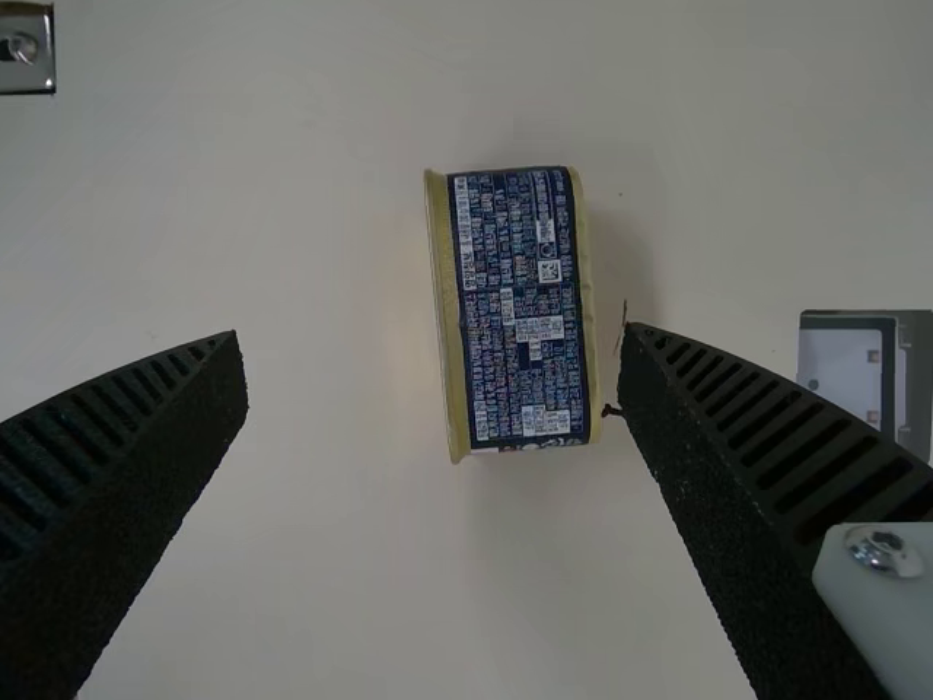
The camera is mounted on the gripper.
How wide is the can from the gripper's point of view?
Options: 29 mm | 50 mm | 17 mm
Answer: 50 mm
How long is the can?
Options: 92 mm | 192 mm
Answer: 92 mm
